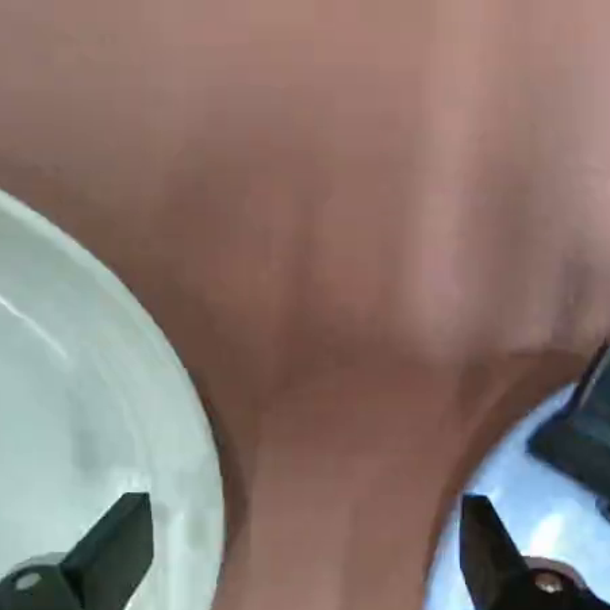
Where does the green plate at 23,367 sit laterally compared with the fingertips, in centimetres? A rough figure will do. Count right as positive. -8
